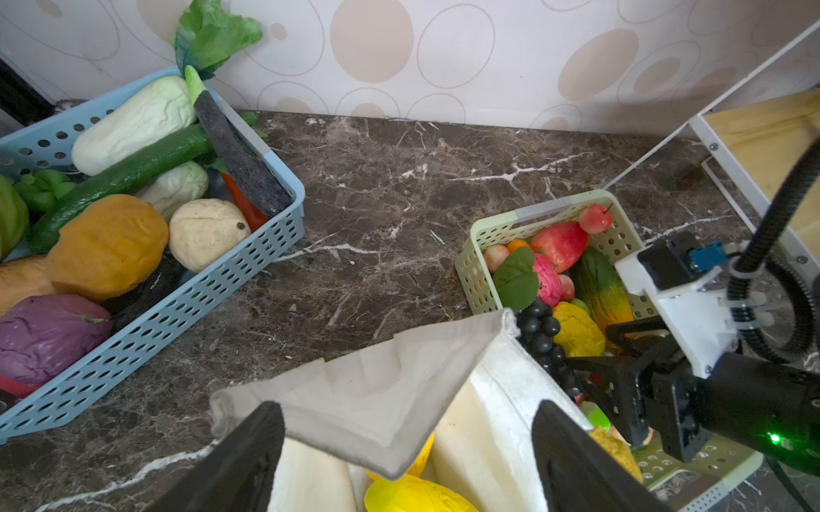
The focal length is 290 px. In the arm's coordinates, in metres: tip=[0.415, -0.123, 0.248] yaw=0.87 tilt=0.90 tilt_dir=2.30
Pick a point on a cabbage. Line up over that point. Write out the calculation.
Cabbage: pixel (69, 333)
Spot straight below the gripper: (366, 402)
Gap right in the picture ≈ -0.212 m
Gap up in the picture ≈ 0.046 m
Picture right, in the arm's axes = (cos(yaw), sin(yaw)) = (cos(0.87), sin(0.87)) = (0.645, 0.764)
Picture up, in the arm's axes = (-sin(yaw), cos(yaw)) = (-0.764, 0.645)
Move = gap right × picture right + gap up × picture up = -0.212 × (0.645, 0.764) + 0.046 × (-0.764, 0.645) = (-0.172, -0.132) m
Target = tip + move = (0.415, -0.123) + (-0.172, -0.132) = (0.243, -0.255) m
Distance to move = √((-0.172)² + (-0.132)²) = 0.217 m
Lined up before moving (within 0.02 m)? 0.217 ≥ 0.02, so no
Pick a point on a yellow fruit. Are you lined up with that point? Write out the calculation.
Yellow fruit: pixel (582, 340)
Spot straight below the gripper: (366, 402)
Gap right in the picture ≈ 0.221 m
Gap up in the picture ≈ 0.053 m
Picture right, in the arm's axes = (cos(yaw), sin(yaw)) = (cos(0.87), sin(0.87)) = (0.645, 0.764)
Picture up, in the arm's axes = (-sin(yaw), cos(yaw)) = (-0.764, 0.645)
Move = gap right × picture right + gap up × picture up = 0.221 × (0.645, 0.764) + 0.053 × (-0.764, 0.645) = (0.102, 0.203) m
Target = tip + move = (0.415, -0.123) + (0.102, 0.203) = (0.517, 0.080) m
Distance to move = √(0.102² + 0.203²) = 0.227 m
Lined up (within 0.02 m)? 0.227 ≥ 0.02, so no
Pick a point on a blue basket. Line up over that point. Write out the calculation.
Blue basket: pixel (160, 327)
Spot straight below the gripper: (366, 402)
Gap right in the picture ≈ -0.186 m
Gap up in the picture ≈ 0.060 m
Picture right, in the arm's axes = (cos(yaw), sin(yaw)) = (cos(0.87), sin(0.87)) = (0.645, 0.764)
Picture up, in the arm's axes = (-sin(yaw), cos(yaw)) = (-0.764, 0.645)
Move = gap right × picture right + gap up × picture up = -0.186 × (0.645, 0.764) + 0.060 × (-0.764, 0.645) = (-0.166, -0.103) m
Target = tip + move = (0.415, -0.123) + (-0.166, -0.103) = (0.249, -0.226) m
Distance to move = √((-0.166)² + (-0.103)²) = 0.195 m
Lined up before moving (within 0.02 m)? 0.195 ≥ 0.02, so no
